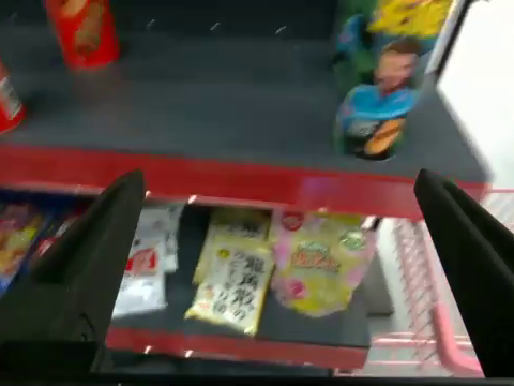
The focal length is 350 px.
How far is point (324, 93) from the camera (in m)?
0.419
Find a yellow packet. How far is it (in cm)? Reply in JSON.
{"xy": [232, 288], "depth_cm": 69.4}
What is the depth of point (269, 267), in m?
0.739
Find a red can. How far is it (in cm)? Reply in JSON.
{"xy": [79, 16], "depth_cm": 40.5}
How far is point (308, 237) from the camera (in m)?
0.608
